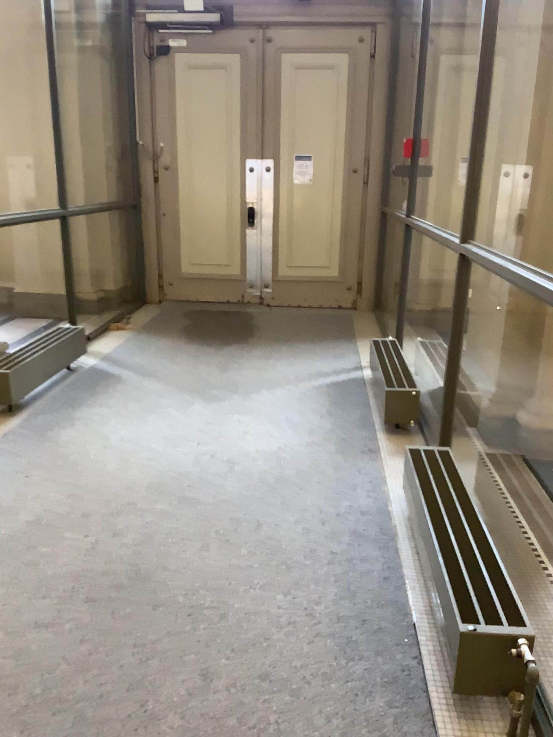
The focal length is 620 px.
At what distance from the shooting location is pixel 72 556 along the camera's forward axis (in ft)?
7.93

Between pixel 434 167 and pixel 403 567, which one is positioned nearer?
pixel 403 567

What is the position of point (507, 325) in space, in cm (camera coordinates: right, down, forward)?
(131, -23, 353)

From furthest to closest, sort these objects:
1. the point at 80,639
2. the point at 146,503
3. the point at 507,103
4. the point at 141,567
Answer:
the point at 507,103 > the point at 146,503 > the point at 141,567 > the point at 80,639

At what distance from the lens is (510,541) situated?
2428mm

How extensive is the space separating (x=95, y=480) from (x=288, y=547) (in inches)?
42.5

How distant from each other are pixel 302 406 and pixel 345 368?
87cm

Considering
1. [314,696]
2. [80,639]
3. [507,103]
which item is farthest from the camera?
[507,103]

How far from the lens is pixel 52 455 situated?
330cm

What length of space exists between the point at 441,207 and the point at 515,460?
7.45ft

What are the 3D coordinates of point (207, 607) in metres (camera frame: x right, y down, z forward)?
(-0.24, 0.84, 2.14)

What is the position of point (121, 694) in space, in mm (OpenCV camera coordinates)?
(-452, 946, 1782)

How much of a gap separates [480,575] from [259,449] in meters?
1.70

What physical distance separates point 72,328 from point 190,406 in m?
1.34

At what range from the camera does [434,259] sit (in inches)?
181

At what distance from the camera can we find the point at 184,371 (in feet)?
15.2

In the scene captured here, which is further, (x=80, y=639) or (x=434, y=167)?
(x=434, y=167)

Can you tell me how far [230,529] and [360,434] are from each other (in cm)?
124

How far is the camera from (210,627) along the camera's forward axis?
2.05 metres

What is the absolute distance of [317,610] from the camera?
7.02 ft

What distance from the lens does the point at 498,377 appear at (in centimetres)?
358

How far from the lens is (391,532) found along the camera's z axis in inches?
103

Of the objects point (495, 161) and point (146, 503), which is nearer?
point (146, 503)
